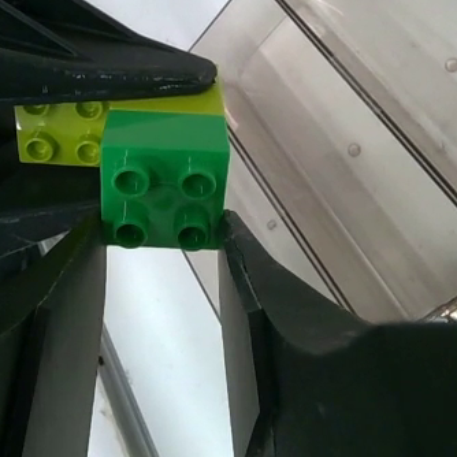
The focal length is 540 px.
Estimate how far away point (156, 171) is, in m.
0.135
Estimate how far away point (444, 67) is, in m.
0.320
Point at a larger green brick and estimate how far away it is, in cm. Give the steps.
Position in the image: (163, 158)
Edge pixels: (161, 247), (167, 113)
Span in pixels = √((167 − 161)² + (247 − 113)²) = 134 px
Physical span ≈ 3.6 cm
Depth = focal length × physical span / span in pixels = 540 × 3.6 / 134 = 14.5 cm
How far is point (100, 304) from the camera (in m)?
0.132
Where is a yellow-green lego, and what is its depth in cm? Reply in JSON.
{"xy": [60, 133], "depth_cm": 16.8}
